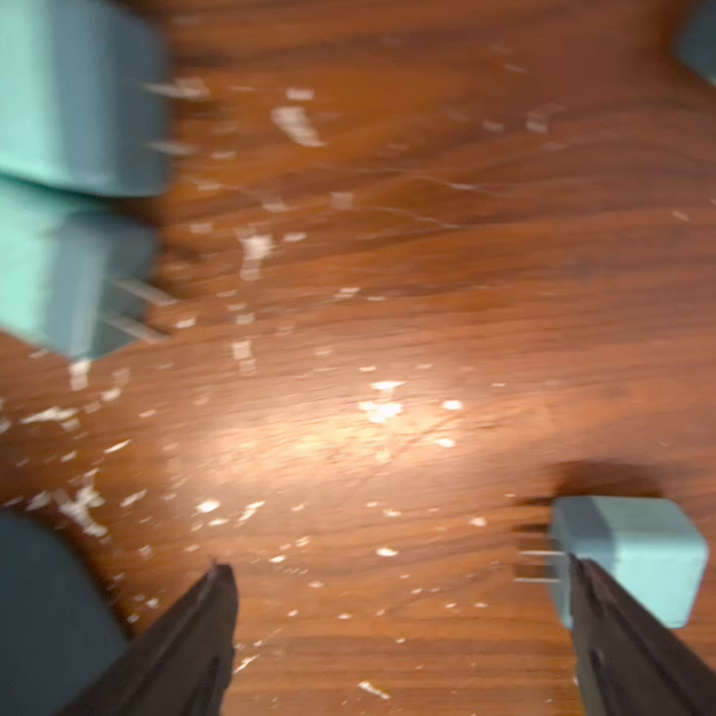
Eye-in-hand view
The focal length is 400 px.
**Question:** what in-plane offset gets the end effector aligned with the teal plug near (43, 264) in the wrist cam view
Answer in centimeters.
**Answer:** Left by 10.0 cm, then up by 5.9 cm.

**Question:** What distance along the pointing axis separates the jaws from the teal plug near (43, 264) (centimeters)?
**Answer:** 5.2 cm.

